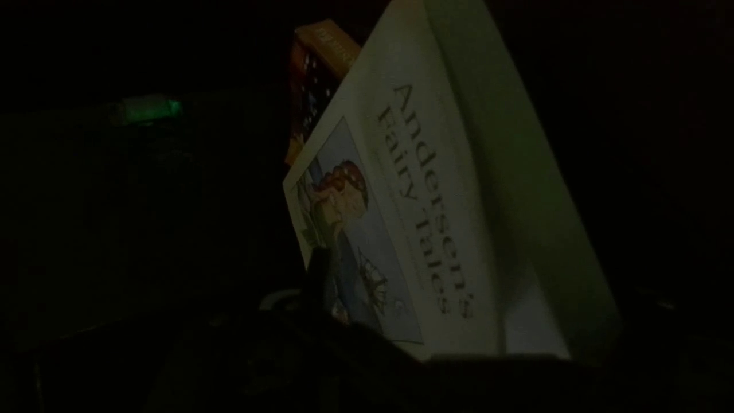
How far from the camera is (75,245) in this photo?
0.291m

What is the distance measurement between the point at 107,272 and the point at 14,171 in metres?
0.088

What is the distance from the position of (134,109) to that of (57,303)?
0.477 ft

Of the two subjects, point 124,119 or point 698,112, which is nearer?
point 698,112

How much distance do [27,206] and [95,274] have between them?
61 millimetres

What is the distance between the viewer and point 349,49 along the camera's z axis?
24.8cm

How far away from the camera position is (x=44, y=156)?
0.946 feet

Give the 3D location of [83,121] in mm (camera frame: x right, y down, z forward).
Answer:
(-203, -62, 300)

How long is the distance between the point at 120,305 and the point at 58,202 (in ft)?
0.271

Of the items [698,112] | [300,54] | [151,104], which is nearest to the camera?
[698,112]

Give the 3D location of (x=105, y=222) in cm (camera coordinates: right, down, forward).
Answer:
(-18.7, 0.9, 29.9)

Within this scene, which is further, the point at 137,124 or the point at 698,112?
the point at 137,124

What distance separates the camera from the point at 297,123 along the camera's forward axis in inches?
11.68

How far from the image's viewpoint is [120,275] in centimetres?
30.0

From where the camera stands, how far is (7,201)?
10.96 inches

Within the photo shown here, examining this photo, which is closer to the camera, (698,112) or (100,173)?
(698,112)

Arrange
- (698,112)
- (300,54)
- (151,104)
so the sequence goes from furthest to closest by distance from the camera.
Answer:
1. (151,104)
2. (300,54)
3. (698,112)

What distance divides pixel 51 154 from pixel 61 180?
0.019 metres

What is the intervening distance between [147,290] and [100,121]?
0.126 m

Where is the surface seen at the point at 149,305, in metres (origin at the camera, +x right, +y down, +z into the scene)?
(-0.159, 0.070, 0.305)

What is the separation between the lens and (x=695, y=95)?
0.122 meters

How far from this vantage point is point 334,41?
0.253m

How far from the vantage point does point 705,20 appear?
116 mm
